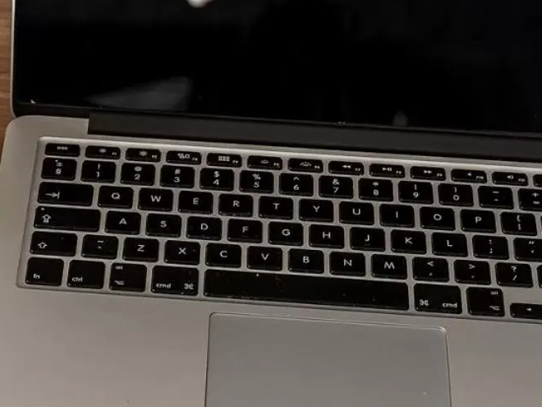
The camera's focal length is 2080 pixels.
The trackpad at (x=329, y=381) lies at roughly 35.6in from the camera.
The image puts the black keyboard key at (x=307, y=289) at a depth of 36.8in.
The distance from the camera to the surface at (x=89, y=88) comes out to 38.6in.
